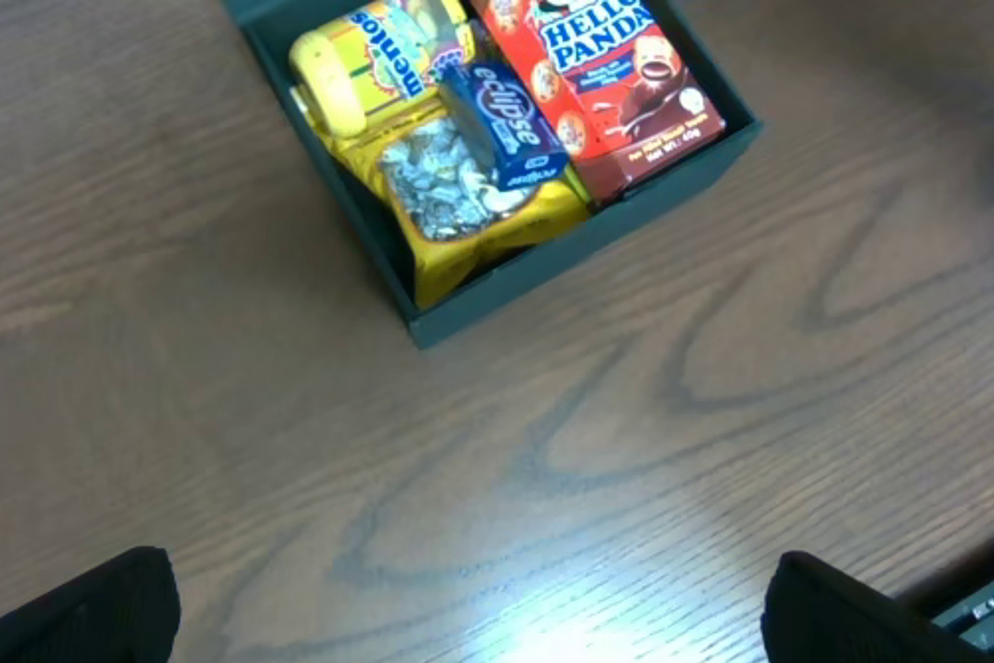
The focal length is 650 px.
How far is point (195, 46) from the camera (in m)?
0.407
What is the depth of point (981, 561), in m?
0.355
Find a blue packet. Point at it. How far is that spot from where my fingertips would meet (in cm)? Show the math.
Where the fingertips would meet: at (458, 585), depth ≈ 9.5 cm
Blue packet: at (505, 127), depth ≈ 33.2 cm
Ahead = object depth − fingertip depth = 33.2 − 9.5 = 23.7 cm
Right of the fingertips ≈ 2.2 cm
Down from the fingertips ≈ -15.3 cm
Total distance = √(ahead² + right² + down²) = √(23.7² + 2.2² + (-15.3)²) = 28.3 cm
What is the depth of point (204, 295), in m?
0.382
